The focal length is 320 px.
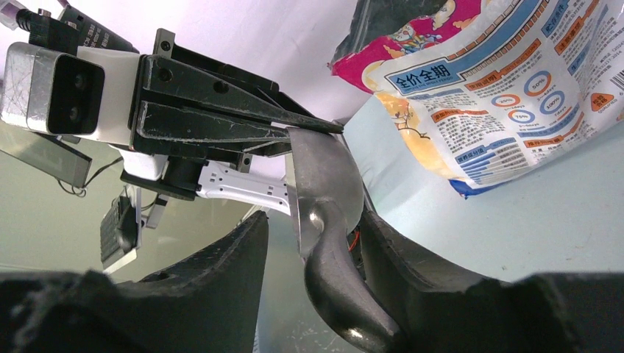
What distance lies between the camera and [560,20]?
26.4 cm

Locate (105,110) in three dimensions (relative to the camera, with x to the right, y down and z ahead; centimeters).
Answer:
(-12.8, -4.1, 19.3)

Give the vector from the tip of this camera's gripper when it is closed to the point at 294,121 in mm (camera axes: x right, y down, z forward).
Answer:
(-12, -53, 52)

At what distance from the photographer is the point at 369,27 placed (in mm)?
318

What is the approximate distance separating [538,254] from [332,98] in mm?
576

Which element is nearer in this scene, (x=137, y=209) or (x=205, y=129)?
(x=205, y=129)

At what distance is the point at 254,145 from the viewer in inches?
9.11

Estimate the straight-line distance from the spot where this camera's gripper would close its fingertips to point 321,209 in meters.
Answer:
0.007

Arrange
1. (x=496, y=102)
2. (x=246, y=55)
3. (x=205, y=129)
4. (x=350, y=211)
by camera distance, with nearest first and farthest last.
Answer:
1. (x=350, y=211)
2. (x=205, y=129)
3. (x=496, y=102)
4. (x=246, y=55)

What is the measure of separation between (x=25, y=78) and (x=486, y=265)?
1.698 ft

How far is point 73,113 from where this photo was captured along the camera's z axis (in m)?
0.171

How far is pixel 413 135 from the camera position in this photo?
0.402 metres

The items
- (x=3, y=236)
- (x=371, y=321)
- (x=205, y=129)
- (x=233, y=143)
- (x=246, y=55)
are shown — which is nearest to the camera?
(x=371, y=321)

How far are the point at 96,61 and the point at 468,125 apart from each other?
1.218 ft

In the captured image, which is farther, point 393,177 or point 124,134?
point 393,177

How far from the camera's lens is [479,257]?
461 mm

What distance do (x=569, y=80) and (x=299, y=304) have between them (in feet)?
2.152

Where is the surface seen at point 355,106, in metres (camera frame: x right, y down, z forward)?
(0.109, -0.191, 0.858)

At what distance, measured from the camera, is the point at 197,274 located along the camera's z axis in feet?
0.247

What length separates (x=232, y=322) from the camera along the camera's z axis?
0.275ft

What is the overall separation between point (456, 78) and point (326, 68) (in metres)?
0.505

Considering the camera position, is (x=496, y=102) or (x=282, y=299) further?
(x=282, y=299)

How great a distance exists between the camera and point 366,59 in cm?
33.5

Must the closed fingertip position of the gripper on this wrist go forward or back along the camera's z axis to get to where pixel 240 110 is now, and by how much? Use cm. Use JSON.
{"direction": "forward", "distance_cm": 5.2}

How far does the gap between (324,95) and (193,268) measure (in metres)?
0.774

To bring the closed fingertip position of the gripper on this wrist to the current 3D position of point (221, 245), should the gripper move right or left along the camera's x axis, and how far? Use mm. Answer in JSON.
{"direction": "left", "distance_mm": 29}

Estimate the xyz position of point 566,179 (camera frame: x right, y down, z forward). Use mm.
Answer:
(328, 4, 407)
